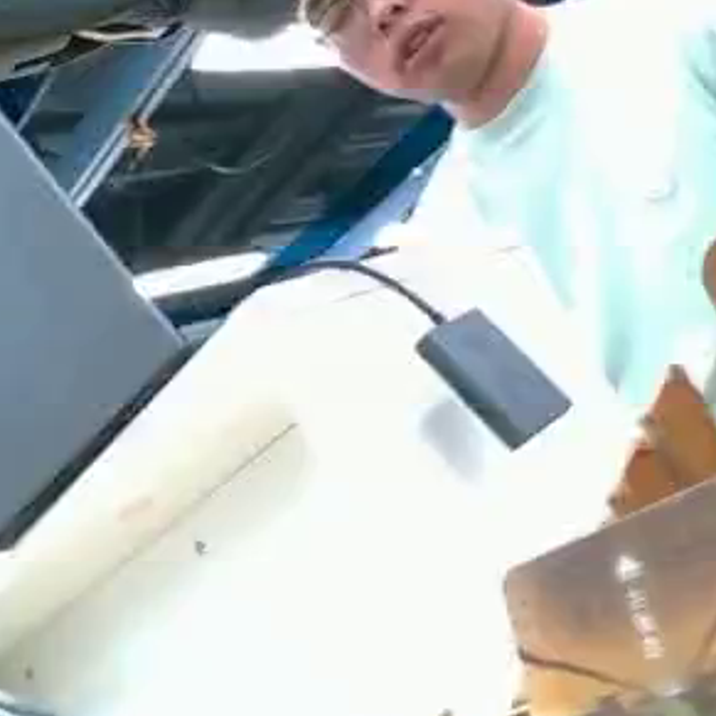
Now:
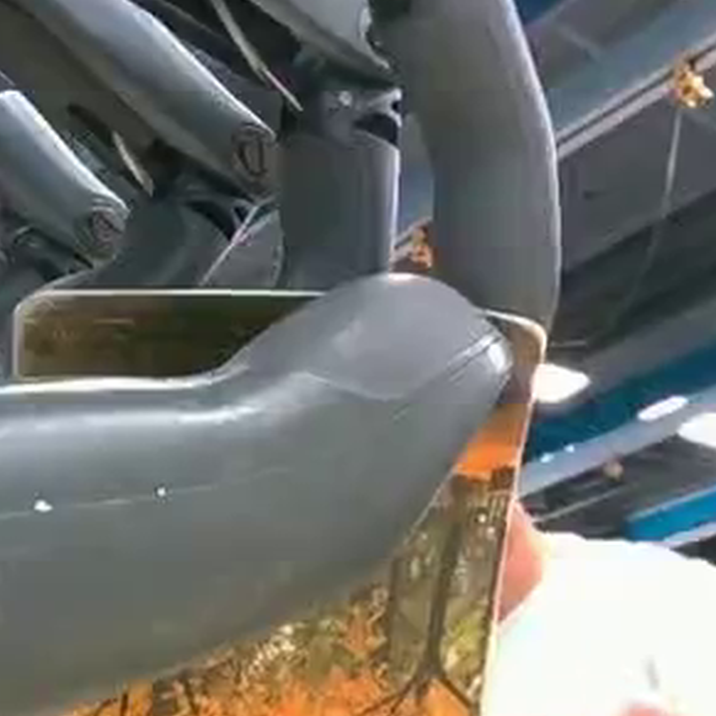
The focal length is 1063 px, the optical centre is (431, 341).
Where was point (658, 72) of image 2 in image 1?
out of view
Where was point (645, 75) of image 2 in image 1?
out of view
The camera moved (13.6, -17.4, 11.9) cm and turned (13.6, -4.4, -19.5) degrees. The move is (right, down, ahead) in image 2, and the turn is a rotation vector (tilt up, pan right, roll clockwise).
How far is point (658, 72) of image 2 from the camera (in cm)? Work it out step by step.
Same point in image 1: out of view, so can't triangulate
Estimated depth ~ 226.8 cm
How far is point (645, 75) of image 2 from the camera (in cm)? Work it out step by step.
Same point in image 1: out of view, so can't triangulate
Estimated depth ~ 228.6 cm
